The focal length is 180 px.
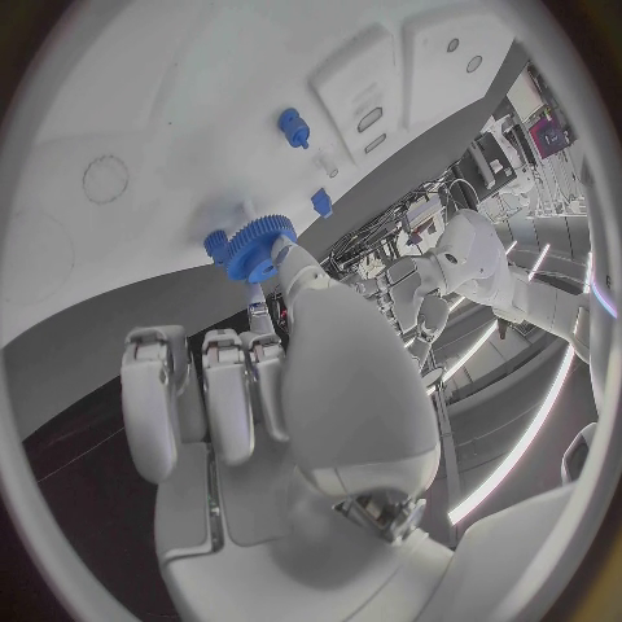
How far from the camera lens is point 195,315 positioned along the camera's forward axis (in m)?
0.30

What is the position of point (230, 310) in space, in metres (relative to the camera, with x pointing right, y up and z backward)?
(-0.205, 0.002, -0.450)

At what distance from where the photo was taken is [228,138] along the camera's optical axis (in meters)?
0.07

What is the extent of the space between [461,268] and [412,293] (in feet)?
0.26

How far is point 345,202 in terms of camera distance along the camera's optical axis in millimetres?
268

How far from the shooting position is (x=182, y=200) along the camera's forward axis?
0.08m

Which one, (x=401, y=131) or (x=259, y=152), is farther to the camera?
(x=401, y=131)

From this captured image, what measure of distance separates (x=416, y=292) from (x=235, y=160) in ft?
0.84

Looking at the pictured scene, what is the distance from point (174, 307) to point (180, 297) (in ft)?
0.08

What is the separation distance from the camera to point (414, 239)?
87.7cm

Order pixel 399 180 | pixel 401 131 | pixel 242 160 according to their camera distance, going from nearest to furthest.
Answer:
1. pixel 242 160
2. pixel 401 131
3. pixel 399 180

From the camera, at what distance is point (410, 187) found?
39.5 centimetres

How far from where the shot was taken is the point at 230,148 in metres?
0.08

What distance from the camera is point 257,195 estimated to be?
0.425ft

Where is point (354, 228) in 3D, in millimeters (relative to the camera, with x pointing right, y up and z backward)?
(149, 201, -497)

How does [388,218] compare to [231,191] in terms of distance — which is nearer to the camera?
[231,191]

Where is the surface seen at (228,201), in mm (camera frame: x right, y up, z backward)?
(-58, 66, -115)

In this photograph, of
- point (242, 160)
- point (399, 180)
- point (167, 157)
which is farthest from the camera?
point (399, 180)

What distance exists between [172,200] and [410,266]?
278mm

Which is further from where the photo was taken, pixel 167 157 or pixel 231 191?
pixel 231 191

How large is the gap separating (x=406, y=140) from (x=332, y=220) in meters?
0.18

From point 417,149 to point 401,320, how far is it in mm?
228

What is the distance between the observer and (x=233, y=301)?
398 mm
